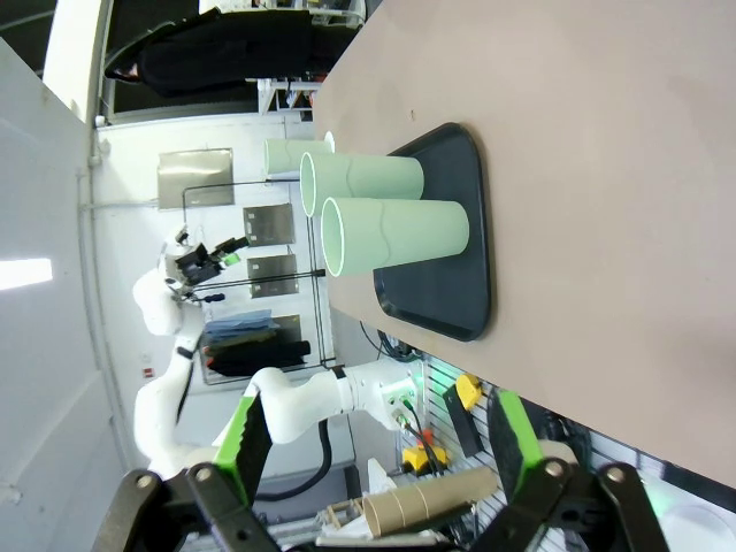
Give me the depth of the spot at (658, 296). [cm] approximately 25.4 cm
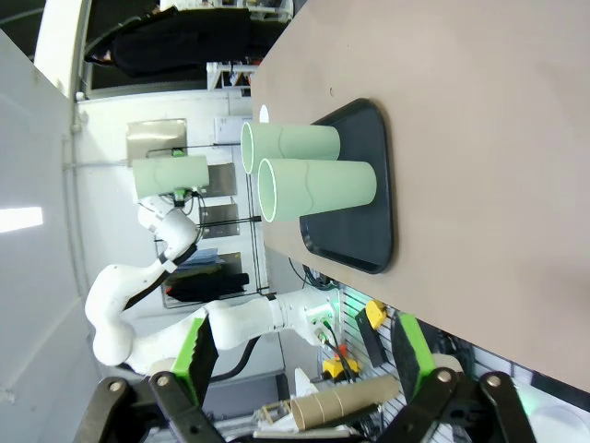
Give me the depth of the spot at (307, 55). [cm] approximately 63.4 cm
